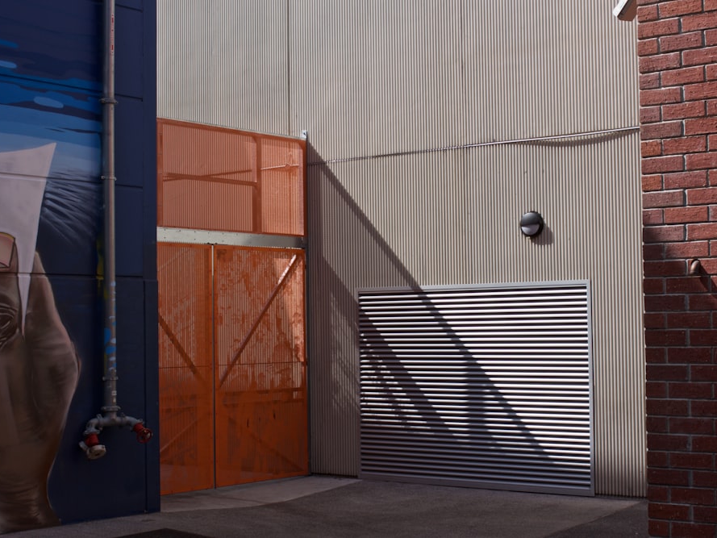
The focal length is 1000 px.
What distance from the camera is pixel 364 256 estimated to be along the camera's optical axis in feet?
38.7

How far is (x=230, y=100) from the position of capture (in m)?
13.0

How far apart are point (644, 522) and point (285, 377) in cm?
477

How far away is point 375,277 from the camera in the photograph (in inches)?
459

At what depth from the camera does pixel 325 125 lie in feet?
39.8

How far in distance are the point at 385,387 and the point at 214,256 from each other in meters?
2.46

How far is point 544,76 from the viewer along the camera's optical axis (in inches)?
414

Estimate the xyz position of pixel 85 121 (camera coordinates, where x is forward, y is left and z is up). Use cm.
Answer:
(906, 246, 133)

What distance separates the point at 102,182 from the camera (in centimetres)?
912

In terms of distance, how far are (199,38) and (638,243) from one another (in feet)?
21.5

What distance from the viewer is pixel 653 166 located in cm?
423

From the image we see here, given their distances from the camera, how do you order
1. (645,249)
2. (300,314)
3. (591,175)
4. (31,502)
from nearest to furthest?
(645,249), (31,502), (591,175), (300,314)

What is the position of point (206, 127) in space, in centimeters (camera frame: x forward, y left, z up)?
(1101, 168, 155)

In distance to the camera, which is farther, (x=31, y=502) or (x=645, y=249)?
(x=31, y=502)

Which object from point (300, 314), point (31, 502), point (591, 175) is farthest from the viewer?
point (300, 314)

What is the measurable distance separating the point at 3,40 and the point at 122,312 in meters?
2.58

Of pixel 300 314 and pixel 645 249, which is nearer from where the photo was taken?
pixel 645 249

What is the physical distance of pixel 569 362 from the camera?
10.2 m

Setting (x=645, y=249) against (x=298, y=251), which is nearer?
(x=645, y=249)

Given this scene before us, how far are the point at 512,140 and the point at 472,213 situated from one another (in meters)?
0.90

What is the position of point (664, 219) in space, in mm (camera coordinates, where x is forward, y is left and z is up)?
(4175, -1278, 206)

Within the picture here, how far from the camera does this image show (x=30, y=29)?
8.67 metres

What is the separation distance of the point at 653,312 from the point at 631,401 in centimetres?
590
